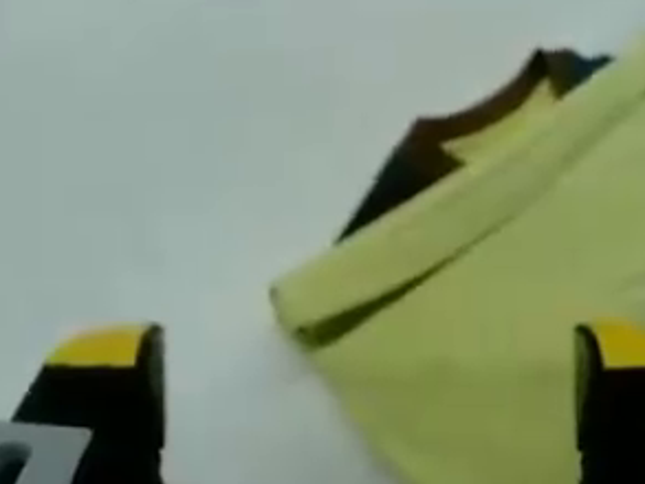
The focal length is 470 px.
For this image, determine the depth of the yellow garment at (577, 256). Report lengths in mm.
225 millimeters.
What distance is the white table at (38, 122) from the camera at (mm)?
307 millimeters.
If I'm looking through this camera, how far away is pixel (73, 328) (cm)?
23.5 centimeters.
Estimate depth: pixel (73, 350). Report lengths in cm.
10.1 centimeters.
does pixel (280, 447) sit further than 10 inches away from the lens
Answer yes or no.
No.
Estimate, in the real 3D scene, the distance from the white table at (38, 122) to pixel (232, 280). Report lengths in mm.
212 millimeters.
